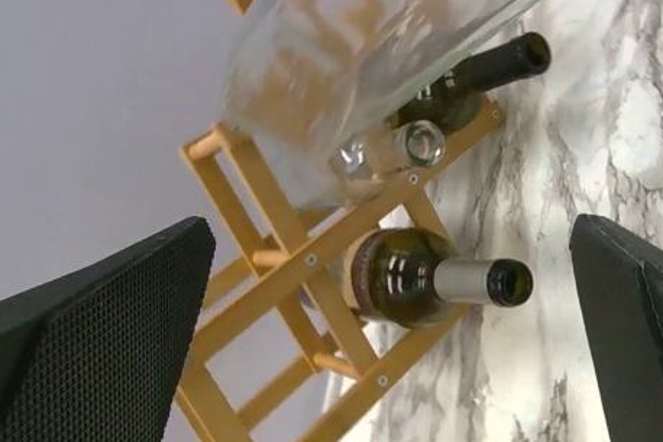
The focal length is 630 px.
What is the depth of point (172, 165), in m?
0.65
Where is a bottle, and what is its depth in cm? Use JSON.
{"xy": [404, 274], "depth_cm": 44.6}
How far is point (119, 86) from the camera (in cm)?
63.1
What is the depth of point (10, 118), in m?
0.58
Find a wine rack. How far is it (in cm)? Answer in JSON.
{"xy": [285, 258], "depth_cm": 43.7}
